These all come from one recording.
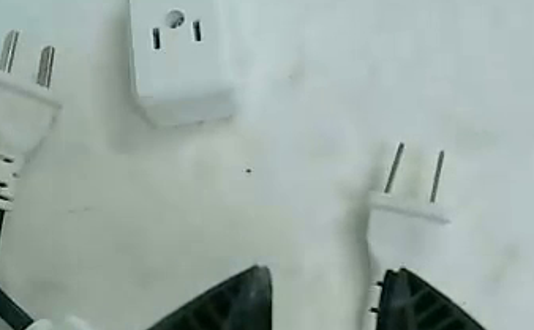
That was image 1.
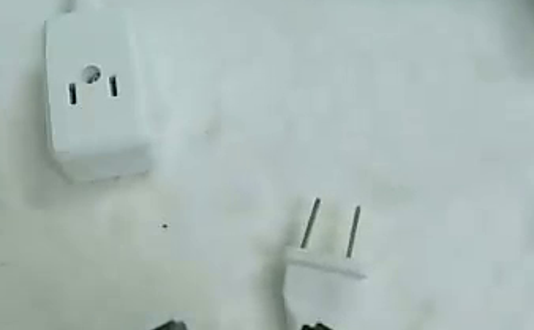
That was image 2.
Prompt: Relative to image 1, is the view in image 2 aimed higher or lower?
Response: higher

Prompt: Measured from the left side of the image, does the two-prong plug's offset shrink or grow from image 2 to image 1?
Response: grow

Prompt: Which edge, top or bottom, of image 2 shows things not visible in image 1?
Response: top

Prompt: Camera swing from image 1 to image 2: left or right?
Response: right

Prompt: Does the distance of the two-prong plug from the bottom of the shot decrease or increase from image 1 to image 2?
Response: decrease

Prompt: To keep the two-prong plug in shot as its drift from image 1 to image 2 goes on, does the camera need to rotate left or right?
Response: left

